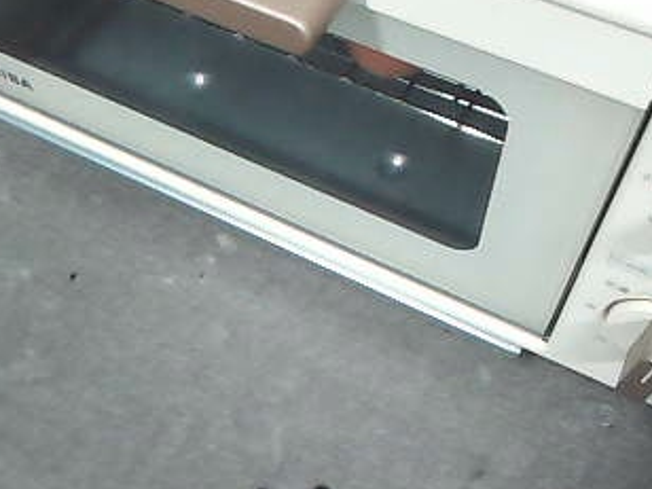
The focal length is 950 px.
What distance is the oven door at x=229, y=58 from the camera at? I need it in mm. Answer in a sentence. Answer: Seen from the camera, the oven door at x=229, y=58 lies at a depth of 438 millimeters.
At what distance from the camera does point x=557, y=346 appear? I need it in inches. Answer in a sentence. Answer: The distance between the lens and point x=557, y=346 is 14.0 inches.
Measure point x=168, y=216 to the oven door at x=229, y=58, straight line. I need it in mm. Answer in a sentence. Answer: Point x=168, y=216 and the oven door at x=229, y=58 sit about 78 millimeters from each other.
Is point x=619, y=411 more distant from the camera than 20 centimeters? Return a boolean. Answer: true
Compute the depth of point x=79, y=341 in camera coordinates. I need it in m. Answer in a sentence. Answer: From where the picture was taken, point x=79, y=341 is about 0.402 meters away.
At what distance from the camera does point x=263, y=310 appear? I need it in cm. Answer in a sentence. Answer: The camera is separated from point x=263, y=310 by 40.8 centimeters.
